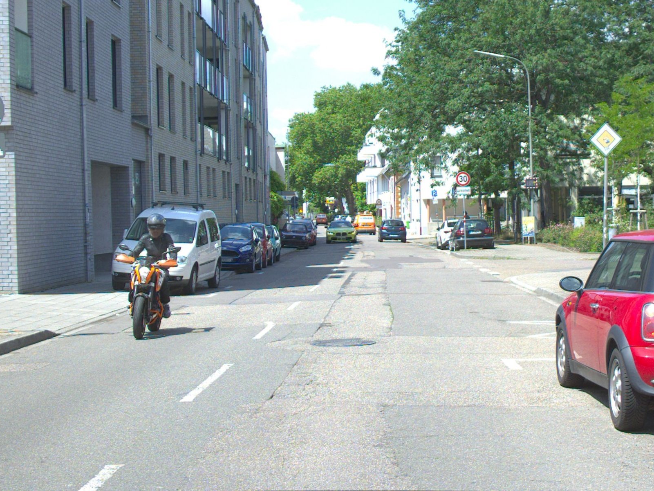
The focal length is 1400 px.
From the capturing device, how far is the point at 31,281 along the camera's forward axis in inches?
1091

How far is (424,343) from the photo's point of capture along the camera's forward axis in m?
16.8

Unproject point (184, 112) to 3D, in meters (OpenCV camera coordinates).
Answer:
(-5.04, -4.68, 49.87)

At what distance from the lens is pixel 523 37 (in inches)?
2537

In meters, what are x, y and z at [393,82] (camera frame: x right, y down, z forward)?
(3.70, -8.94, 77.27)

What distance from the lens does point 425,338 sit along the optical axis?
17.6m

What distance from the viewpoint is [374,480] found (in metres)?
8.15

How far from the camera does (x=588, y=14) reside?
64925 mm

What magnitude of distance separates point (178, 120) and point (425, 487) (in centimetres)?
4018

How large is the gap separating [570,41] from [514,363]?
193 ft

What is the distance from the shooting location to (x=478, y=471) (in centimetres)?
850

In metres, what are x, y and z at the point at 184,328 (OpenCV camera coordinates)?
(-2.10, 1.22, 20.64)

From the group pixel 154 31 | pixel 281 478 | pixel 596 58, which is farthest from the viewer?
pixel 596 58

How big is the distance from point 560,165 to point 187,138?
27462 mm

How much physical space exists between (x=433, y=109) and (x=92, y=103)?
3541cm

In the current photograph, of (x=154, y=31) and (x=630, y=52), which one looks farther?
(x=630, y=52)

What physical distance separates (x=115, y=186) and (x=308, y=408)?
30.0m

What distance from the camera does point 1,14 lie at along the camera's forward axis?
33968 millimetres

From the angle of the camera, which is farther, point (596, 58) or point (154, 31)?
point (596, 58)

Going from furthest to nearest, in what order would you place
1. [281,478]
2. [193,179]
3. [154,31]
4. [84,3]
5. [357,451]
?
[193,179], [154,31], [84,3], [357,451], [281,478]

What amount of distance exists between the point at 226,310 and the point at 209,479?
54.7ft

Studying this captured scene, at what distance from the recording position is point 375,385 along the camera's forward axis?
42.0ft
